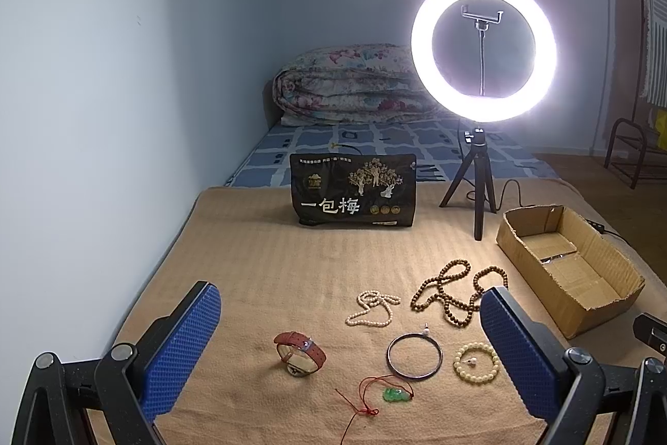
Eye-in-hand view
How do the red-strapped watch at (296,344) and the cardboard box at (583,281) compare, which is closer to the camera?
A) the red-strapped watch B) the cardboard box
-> A) the red-strapped watch
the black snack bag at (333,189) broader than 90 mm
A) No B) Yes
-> B) Yes
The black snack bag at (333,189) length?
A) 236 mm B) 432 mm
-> A) 236 mm
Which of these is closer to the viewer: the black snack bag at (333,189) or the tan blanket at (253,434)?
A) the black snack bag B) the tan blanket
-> B) the tan blanket
